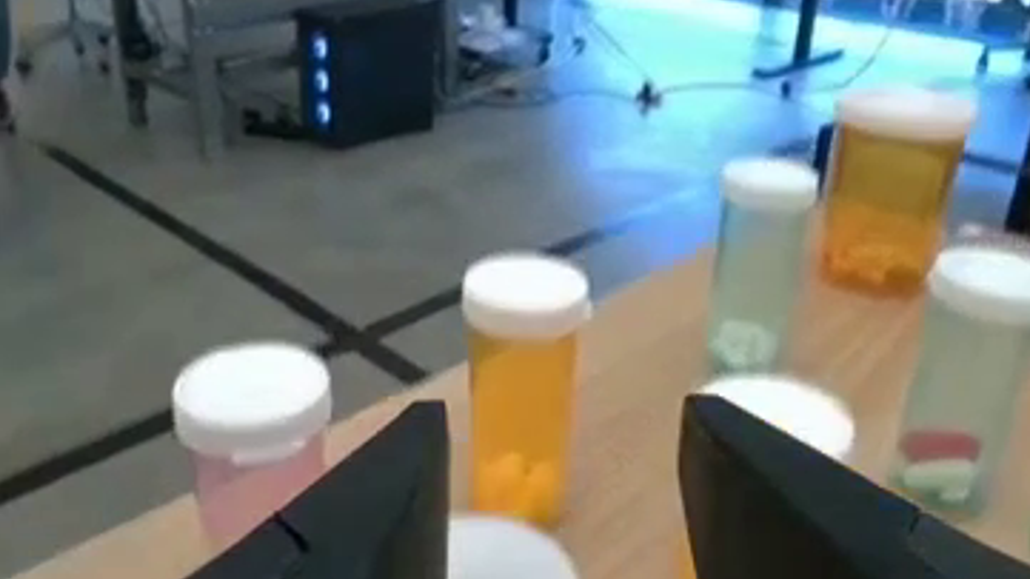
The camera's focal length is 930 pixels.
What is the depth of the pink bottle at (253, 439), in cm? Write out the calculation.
Physical size ≈ 2.3 cm
Opposite edges: (195, 456), (329, 418)
Size in the image = √((329 − 195)² + (456 − 418)²) = 139 px
Distance = focal length × physical size ÷ size in the image = 930 × 2.3 ÷ 139 = 15.4 cm
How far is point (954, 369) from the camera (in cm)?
21.6
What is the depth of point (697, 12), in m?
4.932
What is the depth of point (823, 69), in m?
4.175
